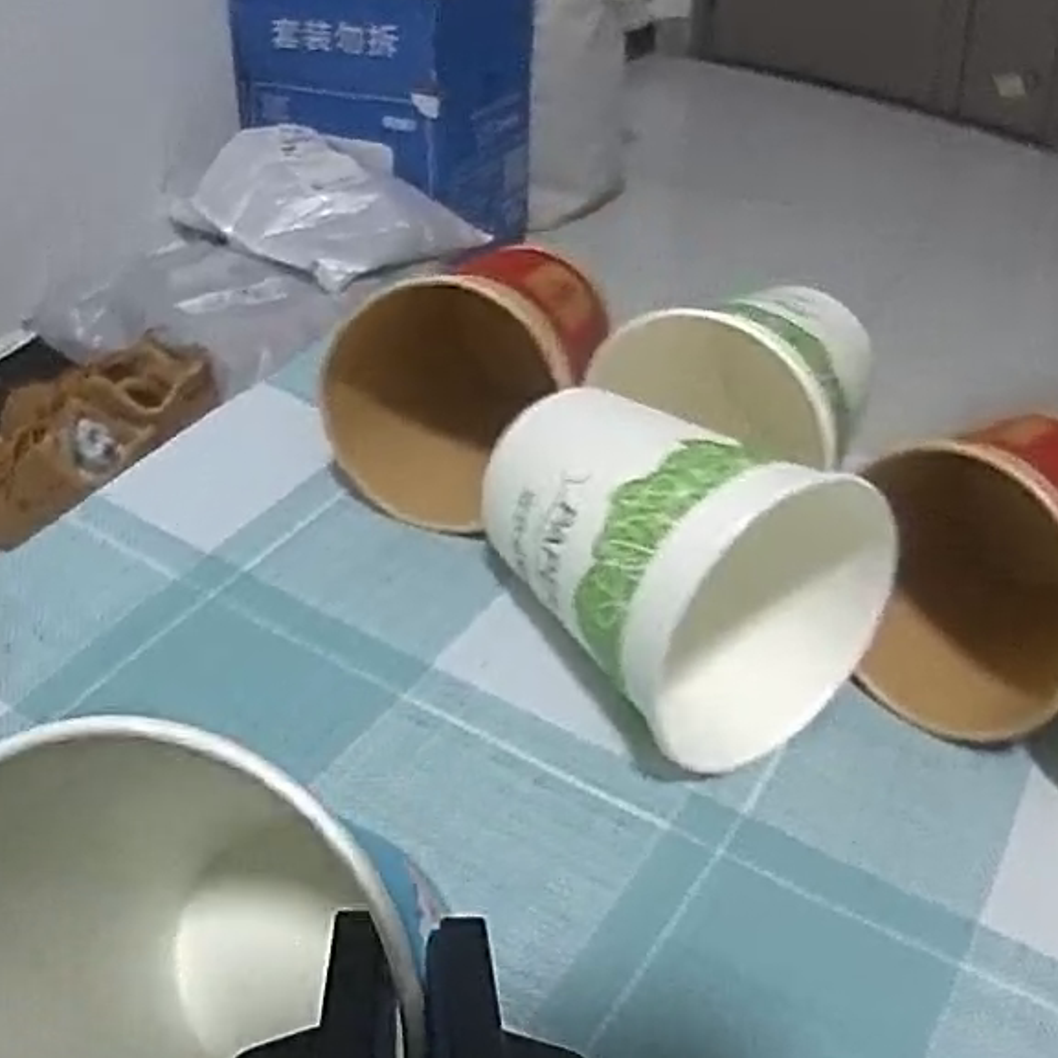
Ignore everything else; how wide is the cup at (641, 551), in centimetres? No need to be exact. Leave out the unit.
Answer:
6
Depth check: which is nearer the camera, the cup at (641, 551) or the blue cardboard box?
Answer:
cup
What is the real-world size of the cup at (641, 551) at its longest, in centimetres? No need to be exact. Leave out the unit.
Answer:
9
